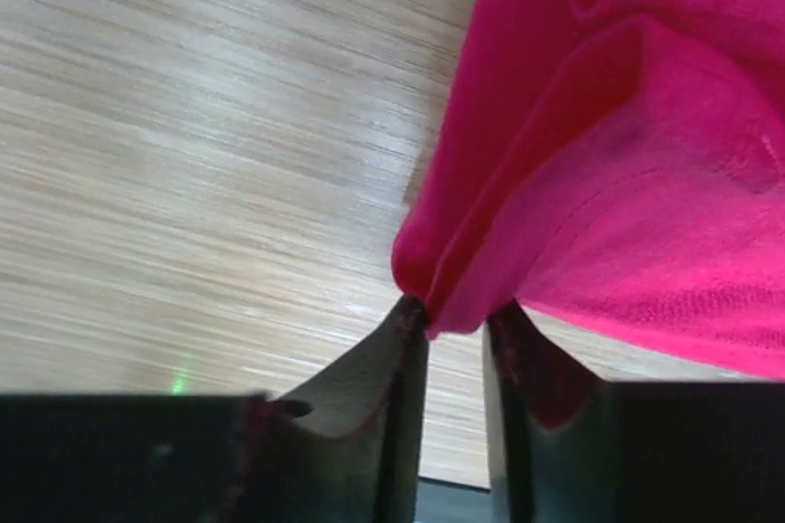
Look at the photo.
Query: what's the side-to-side gap from the fingers to the cloth at pixel [700, 154]
I need it in m. Roughly is fine. Return JSON. Use signs: + is right.
Result: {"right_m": 0.04}
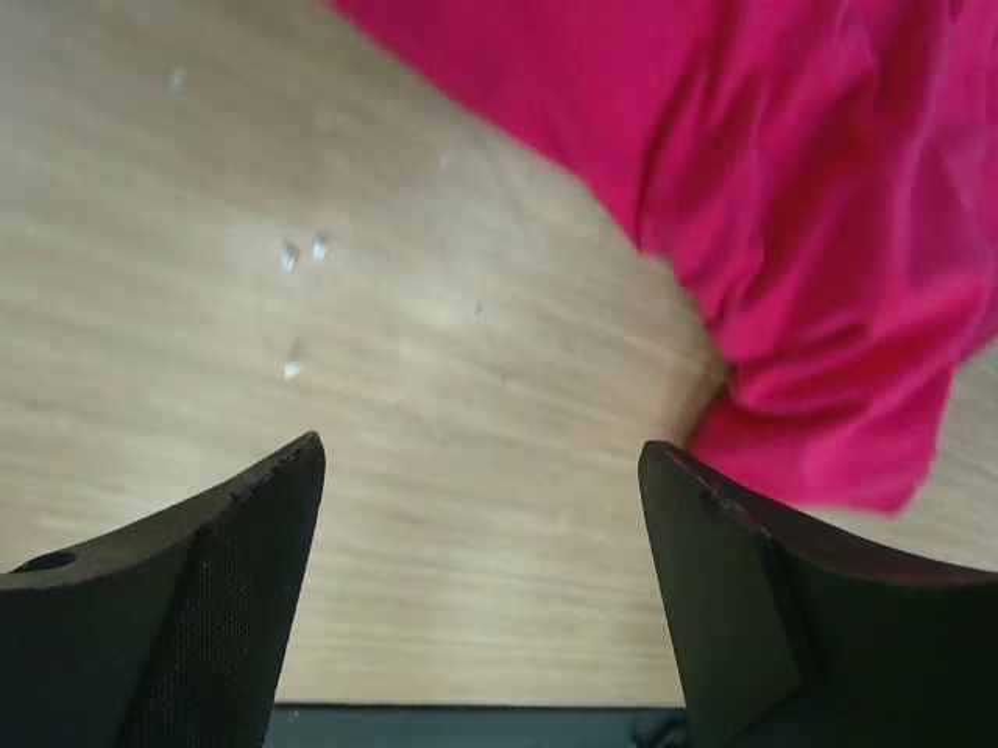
Query: what's the side-to-side gap from the fingers to the cloth at pixel [799, 148]
I need it in m. Roughly is fine. Return JSON. Use signs: + is right.
Result: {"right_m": 0.11}
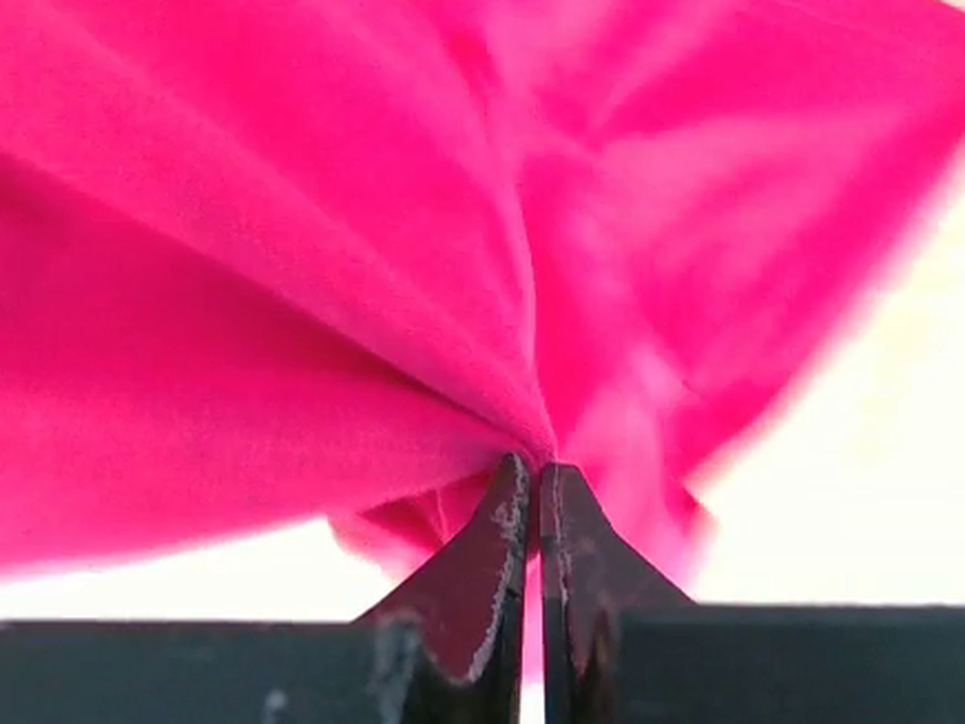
Query: what's the side-to-side gap from the fingers to the cloth at pixel [279, 200]
I need it in m. Roughly is fine. Return JSON. Positive means right.
Result: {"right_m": -0.06}
